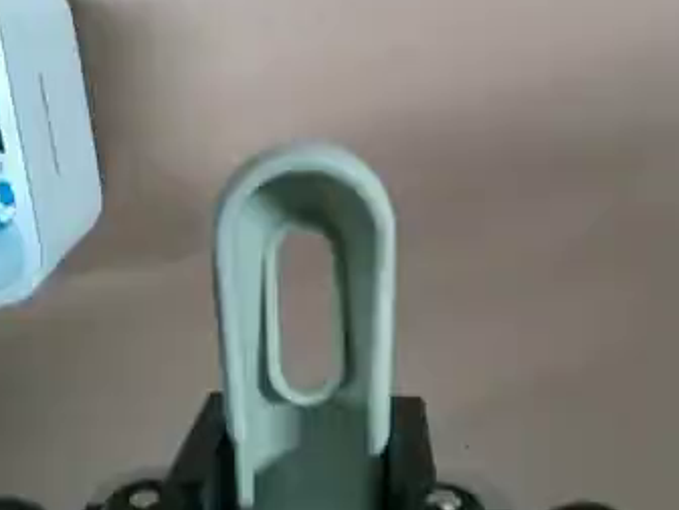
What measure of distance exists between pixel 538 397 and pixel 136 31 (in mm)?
338

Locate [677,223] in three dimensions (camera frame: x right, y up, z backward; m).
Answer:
(0.209, 0.019, -0.479)

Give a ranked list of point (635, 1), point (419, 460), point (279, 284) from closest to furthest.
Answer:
1. point (419, 460)
2. point (635, 1)
3. point (279, 284)

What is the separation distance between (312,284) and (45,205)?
176mm

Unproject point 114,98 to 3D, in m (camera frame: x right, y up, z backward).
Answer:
(-0.131, 0.091, -0.453)

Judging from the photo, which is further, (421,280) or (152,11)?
(421,280)

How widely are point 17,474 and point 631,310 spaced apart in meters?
0.412

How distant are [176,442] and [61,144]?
8.73 inches

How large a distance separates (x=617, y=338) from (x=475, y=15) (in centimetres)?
22.5

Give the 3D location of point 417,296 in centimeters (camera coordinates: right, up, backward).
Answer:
(4.9, -2.5, -49.4)

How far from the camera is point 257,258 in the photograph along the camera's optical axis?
0.475ft

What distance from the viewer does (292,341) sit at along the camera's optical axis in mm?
502

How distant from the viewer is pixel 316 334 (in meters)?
0.501

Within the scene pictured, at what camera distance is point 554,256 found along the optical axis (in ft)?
1.593

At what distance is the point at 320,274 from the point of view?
48.9 cm

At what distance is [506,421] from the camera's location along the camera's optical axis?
20.56 inches

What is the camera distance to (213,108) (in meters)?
0.455

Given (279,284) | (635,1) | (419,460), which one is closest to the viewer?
(419,460)

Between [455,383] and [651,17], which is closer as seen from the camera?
[651,17]

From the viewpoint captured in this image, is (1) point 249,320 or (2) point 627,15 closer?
(1) point 249,320

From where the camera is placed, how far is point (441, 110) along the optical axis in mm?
456

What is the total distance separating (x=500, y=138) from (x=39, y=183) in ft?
0.842

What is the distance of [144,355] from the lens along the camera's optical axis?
1.658 feet
